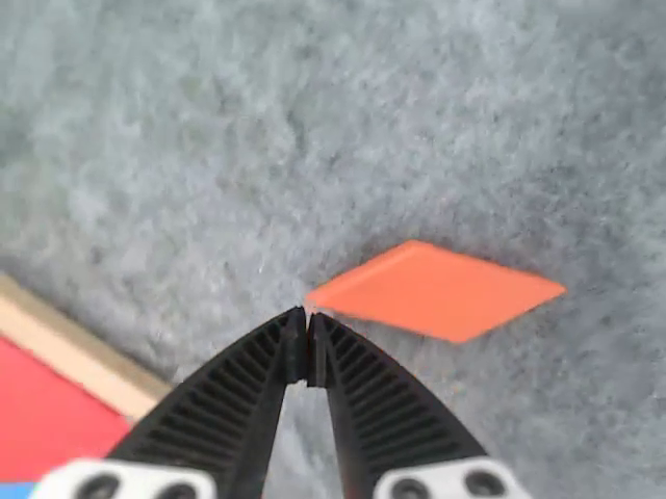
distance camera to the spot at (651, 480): 18.0 centimeters
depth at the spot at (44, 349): 13.6 centimeters
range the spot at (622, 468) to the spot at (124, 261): 19.1 centimeters
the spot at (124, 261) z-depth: 14.0 centimeters
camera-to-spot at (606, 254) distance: 15.2 centimeters
